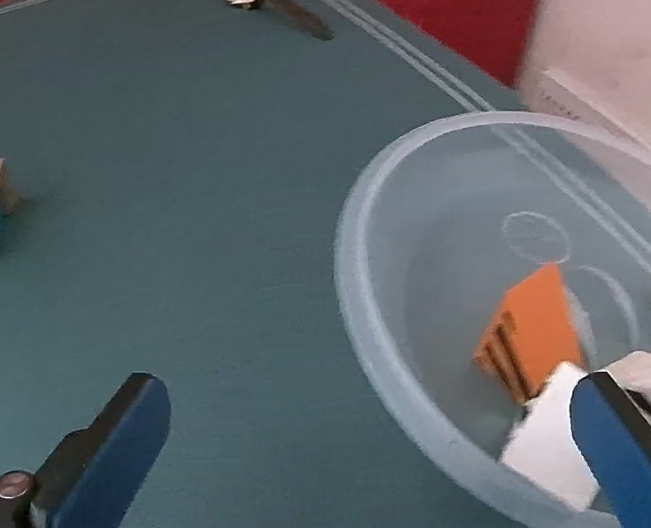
Estimate the distance between the camera and the spot at pixel column 335, row 66. (in mm) Number only.
345

i need the depth for the spot at pixel column 270, row 311
(in mm) Number only.
203

What distance separates the spot at pixel column 349, row 69 from the spot at pixel column 335, row 66? (in mm) Number only.
10

